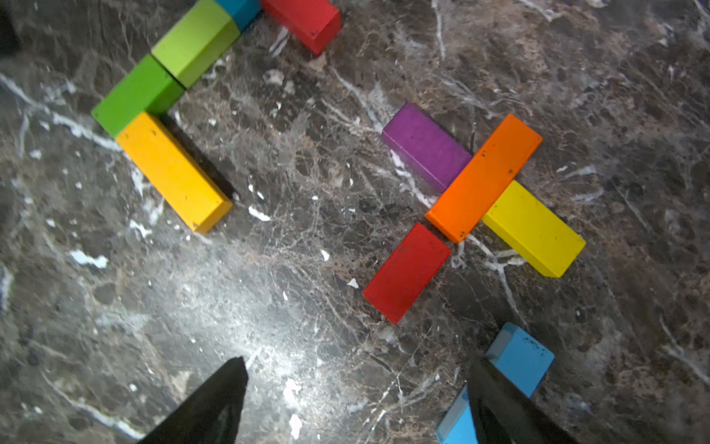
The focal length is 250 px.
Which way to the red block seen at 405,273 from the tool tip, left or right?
Right.
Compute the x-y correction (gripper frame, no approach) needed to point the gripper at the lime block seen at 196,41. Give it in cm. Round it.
Left: 12 centimetres, up: 12 centimetres.
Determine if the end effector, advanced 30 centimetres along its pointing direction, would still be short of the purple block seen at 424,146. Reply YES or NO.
NO.
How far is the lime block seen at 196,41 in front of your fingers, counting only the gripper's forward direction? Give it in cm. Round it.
16 centimetres.
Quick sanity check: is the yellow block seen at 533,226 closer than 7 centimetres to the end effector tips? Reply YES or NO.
NO.
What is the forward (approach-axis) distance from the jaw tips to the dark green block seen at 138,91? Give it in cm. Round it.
14 centimetres.
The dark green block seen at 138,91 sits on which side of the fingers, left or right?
Left.
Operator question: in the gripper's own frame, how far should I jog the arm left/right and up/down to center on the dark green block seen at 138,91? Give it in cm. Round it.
Left: 16 centimetres, up: 9 centimetres.
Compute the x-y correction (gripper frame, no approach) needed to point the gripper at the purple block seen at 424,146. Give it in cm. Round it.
Right: 5 centimetres, up: 6 centimetres.
